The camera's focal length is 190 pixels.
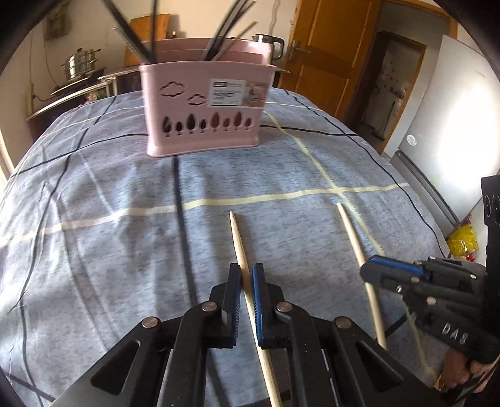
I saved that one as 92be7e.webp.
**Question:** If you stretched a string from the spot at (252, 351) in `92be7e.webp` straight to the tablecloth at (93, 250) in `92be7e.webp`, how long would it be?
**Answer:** It's about 5.4 inches.

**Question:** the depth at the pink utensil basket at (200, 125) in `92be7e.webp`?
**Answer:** Roughly 7.8 inches.

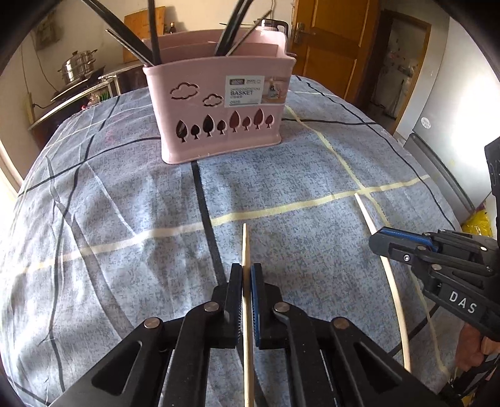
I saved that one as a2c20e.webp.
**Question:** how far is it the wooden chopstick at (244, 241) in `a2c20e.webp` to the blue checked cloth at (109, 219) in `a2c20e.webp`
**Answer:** Around 5.0 inches.

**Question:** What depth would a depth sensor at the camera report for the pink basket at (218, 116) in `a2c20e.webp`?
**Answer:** I'd say 6.8 inches.

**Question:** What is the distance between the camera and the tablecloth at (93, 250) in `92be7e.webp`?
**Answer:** It's 4.5 inches away.

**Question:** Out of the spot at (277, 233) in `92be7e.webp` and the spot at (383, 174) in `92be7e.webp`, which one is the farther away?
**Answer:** The spot at (383, 174) in `92be7e.webp` is further away.

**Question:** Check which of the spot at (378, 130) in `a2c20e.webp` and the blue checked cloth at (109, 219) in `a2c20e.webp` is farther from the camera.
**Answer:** My answer is the spot at (378, 130) in `a2c20e.webp`.

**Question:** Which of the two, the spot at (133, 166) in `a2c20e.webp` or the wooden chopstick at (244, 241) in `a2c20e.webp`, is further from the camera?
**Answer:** I'd go with the spot at (133, 166) in `a2c20e.webp`.

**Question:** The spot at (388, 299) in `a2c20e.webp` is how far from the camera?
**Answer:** The depth is 4.7 inches.

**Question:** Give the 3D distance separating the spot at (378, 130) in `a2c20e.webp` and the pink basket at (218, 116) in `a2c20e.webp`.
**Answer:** roughly 12.6 inches

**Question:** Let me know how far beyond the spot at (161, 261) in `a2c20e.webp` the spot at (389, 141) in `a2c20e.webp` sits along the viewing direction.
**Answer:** 5.4 inches, approximately.

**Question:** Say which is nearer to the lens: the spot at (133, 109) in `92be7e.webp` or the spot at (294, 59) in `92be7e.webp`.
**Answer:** The spot at (133, 109) in `92be7e.webp` is the nearer one.

